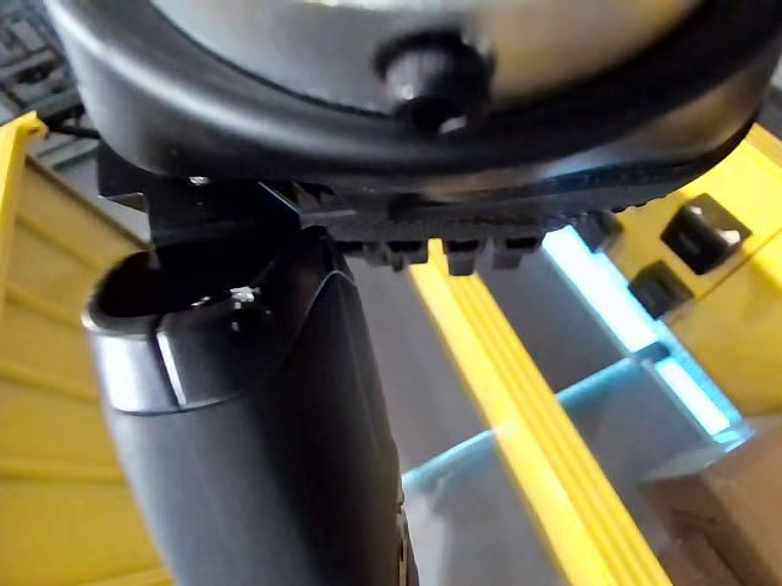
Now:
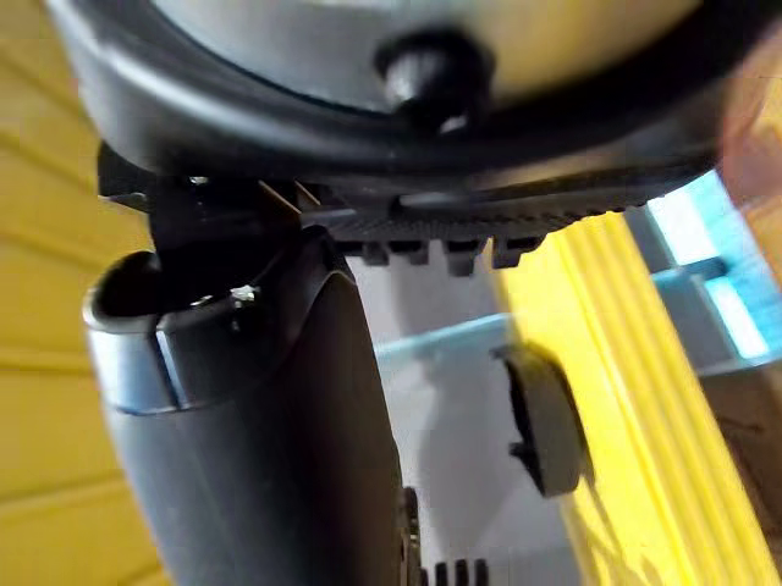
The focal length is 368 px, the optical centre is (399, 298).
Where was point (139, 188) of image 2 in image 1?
on the gripper
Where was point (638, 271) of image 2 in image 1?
[559, 423]
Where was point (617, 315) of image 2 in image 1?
[555, 451]
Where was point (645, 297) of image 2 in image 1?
[567, 438]
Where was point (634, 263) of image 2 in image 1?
[556, 418]
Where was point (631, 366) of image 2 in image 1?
[570, 482]
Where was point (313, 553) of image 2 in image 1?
on the gripper
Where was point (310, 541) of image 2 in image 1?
on the gripper
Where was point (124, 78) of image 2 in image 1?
on the gripper
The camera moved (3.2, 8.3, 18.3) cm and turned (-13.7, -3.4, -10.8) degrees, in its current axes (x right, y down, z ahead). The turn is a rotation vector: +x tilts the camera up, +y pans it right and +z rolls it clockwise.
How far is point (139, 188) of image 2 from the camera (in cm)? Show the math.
Same point in image 1: it moves with the camera, so can't triangulate
Depth ≈ 6.4 cm
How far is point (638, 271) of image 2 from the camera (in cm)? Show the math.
Same point in image 1: (559, 423)
Lens distortion: small
With the camera's turn undone = (559, 423) rotated by (13.7, 3.4, 10.8) degrees = (558, 361)
Disparity in y = 361 − 271 = 90 px
Pixels from centre = 361 − 298 = 63 px
Depth = (focal length × move down − pixels from centre × move ahead) ÷ disparity = (368 × 8.3 − 63 × 18.3) ÷ 90 = (3054.4 − 1152.9) ÷ 90 = 1901.5 ÷ 90 = 21.1 cm
